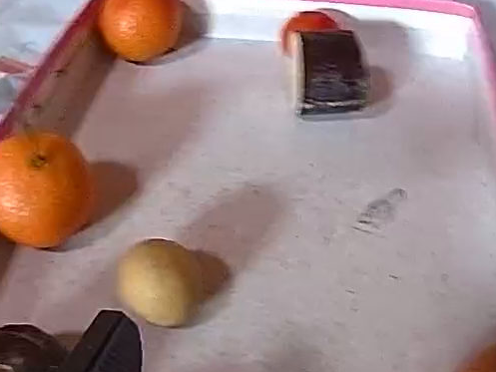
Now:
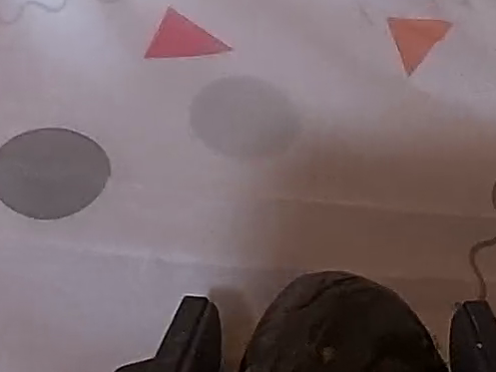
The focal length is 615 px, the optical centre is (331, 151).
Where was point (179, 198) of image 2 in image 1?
out of view
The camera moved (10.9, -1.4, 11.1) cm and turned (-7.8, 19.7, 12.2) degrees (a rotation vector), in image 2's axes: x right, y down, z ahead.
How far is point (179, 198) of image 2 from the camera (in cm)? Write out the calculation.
In image 1: out of view, so can't triangulate
Estimated depth ≈ 14.4 cm
